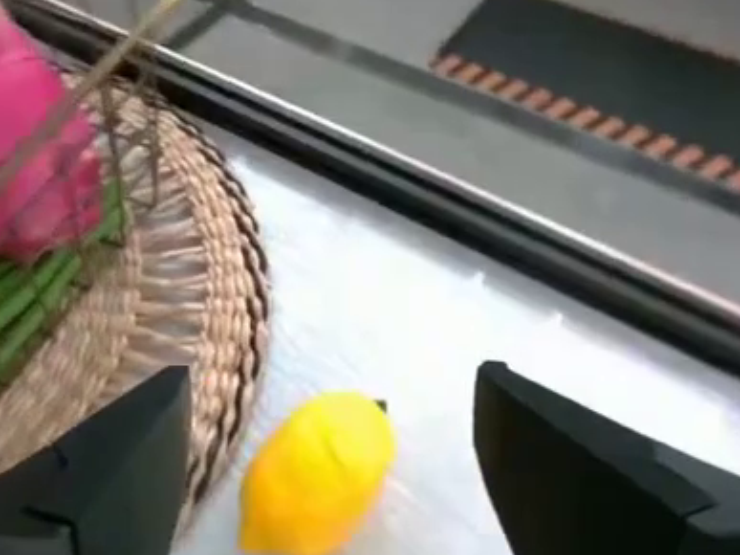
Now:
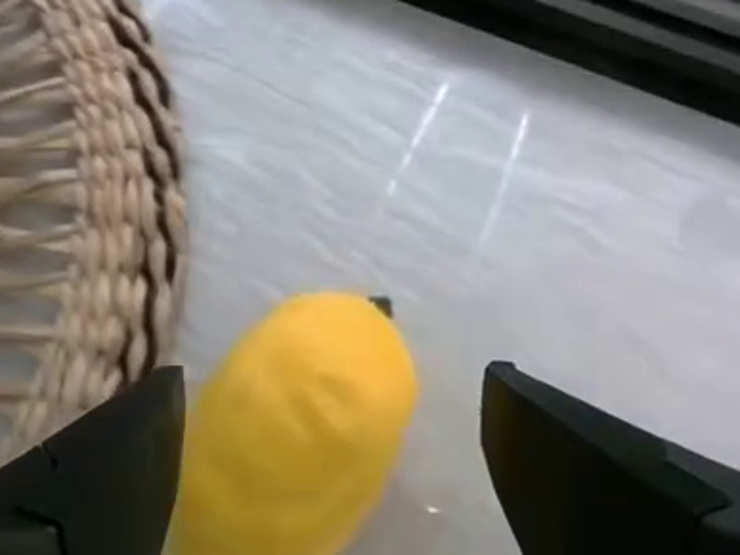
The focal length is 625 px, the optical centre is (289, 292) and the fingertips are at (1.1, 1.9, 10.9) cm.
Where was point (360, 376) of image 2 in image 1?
[364, 438]
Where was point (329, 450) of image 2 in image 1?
[341, 475]
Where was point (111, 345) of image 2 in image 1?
[214, 412]
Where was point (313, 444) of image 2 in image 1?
[332, 471]
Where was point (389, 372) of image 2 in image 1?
[381, 439]
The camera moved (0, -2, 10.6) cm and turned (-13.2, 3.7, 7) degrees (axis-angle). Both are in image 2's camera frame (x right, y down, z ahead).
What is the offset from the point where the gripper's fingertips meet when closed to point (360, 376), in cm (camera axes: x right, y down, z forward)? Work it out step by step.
Same point in image 1: (364, 438)
Lens distortion: small
With the camera's turn undone = (364, 438) rotated by (13.2, -3.7, -7) degrees = (330, 284)
Shift in y = 284 - 376 = -92 px
Pixels from centre = 284 - 292 = -8 px
Depth = (focal length · move down - pixels from centre · move ahead) / shift = (625 · (-2) - (-8) · 10.6) / (-92) = (-1250 - (-84.8)) / (-92) = -1165.2 / (-92) = 12.7 cm
Right of the camera = (x - centre x) · depth / focal length = (360 - 289) · 12.7 / 625 = 1.4 cm
Down from the camera = (y - centre y) · depth / focal length = (376 - 292) · 12.7 / 625 = 1.7 cm
From the fingertips = (right, down, depth) - fingertips = (1.4, 1.7, 12.7) - (1.1, 1.9, 10.9) = (0.3, -0.2, 1.8) cm
Is that point where the fingertips would close? no
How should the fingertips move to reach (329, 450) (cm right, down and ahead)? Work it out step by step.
Same point in image 1: (341, 475)
Lens distortion: small
With the camera's turn undone = (341, 475) rotated by (13.2, -3.7, -7) degrees = (312, 321)
Shift in y = 321 - 450 = -129 px
Pixels from centre = 321 - 292 = 29 px
Depth = (focal length · move down - pixels from centre · move ahead) / shift = (625 · (-2) - 29 · 10.6) / (-129) = (-1250 - 307.4) / (-129) = -1557.4 / (-129) = 12.1 cm
Right of the camera = (x - centre x) · depth / focal length = (329 - 289) · 12.1 / 625 = 0.8 cm
Down from the camera = (y - centre y) · depth / focal length = (450 - 292) · 12.1 / 625 = 3.1 cm
From the fingertips = (right, down, depth) - fingertips = (0.8, 3.1, 12.1) - (1.1, 1.9, 10.9) = (-0.3, 1.2, 1.2) cm
Is that point where the fingertips would close? maybe
